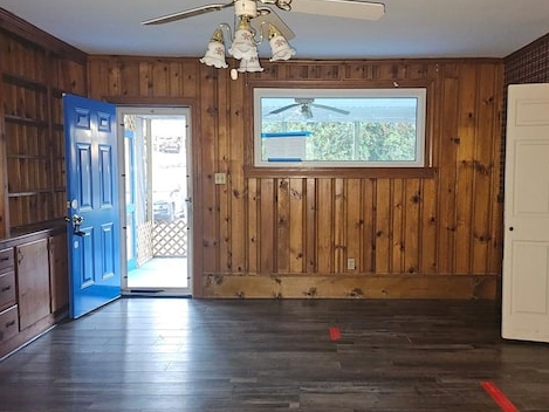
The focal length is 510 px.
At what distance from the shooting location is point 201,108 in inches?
214

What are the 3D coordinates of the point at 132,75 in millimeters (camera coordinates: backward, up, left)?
(-5426, 1374, 1487)

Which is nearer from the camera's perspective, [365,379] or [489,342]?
[365,379]

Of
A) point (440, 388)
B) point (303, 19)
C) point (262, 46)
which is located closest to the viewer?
point (440, 388)

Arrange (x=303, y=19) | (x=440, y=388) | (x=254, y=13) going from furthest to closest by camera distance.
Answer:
(x=303, y=19) > (x=440, y=388) > (x=254, y=13)

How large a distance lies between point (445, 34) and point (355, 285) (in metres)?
2.70

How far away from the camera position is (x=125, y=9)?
376 centimetres

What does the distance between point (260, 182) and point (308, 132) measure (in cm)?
75

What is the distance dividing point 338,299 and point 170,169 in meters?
3.76

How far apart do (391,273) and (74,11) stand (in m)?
3.89

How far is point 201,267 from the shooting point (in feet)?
18.3

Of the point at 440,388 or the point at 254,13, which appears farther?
the point at 440,388

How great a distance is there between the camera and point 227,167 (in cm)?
550

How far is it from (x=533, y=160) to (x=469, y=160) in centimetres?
149

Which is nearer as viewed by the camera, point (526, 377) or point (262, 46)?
point (526, 377)

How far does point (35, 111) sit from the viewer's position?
15.5 feet

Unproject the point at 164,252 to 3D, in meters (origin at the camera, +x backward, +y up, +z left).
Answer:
(-8.15, -0.74, 1.75)

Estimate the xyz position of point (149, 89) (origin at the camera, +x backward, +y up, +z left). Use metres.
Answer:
(-5.44, 1.23, 1.32)

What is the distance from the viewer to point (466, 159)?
17.7 feet

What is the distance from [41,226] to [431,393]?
3543 mm

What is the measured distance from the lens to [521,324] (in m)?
4.02

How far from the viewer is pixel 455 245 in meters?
5.45

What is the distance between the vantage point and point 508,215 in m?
4.02
